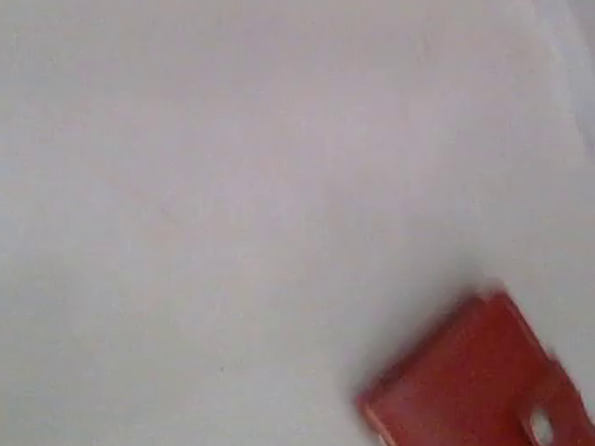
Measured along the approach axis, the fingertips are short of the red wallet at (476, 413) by 4.7 inches.
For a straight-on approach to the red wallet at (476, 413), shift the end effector 2.3 inches to the right and 5.5 inches down.
